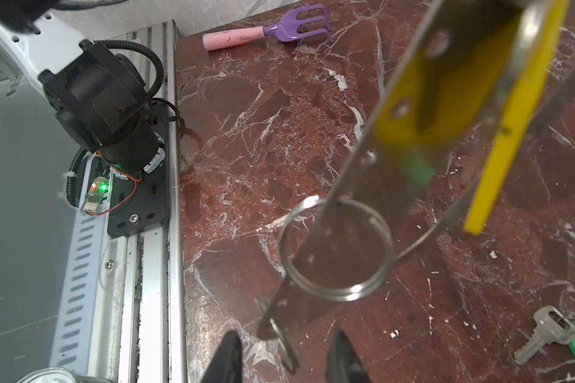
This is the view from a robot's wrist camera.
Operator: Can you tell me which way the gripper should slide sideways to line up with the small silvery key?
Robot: right
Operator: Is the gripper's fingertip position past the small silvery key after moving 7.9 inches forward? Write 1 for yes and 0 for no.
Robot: 1
